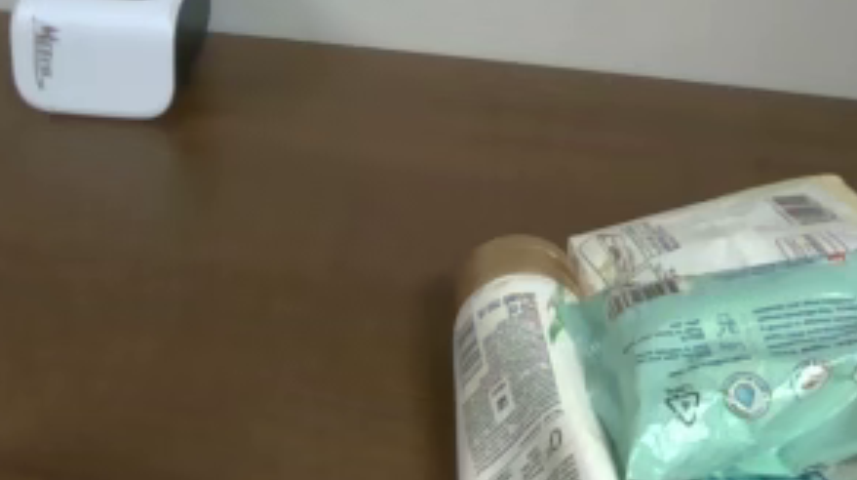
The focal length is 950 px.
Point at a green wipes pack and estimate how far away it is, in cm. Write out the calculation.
Pixel: (785, 367)
Edges: (804, 261), (835, 461)
Size in pixels = sqrt((835 - 804)**2 + (461 - 261)**2) = 202 px
Actual size ~ 5.8 cm
Depth = focal length * actual size / size in pixels = 950 * 5.8 / 202 = 27.3 cm
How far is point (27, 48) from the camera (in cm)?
51.8
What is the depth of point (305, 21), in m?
0.65
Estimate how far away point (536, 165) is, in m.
0.52
